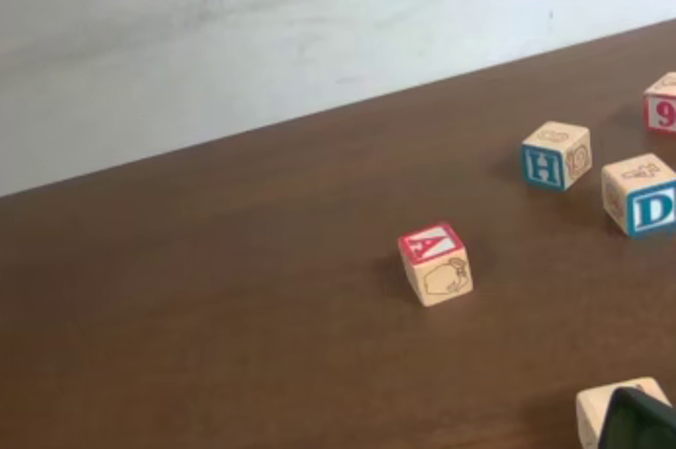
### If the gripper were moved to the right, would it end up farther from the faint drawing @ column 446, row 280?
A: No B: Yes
A

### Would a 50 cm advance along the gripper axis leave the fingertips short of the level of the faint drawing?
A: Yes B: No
B

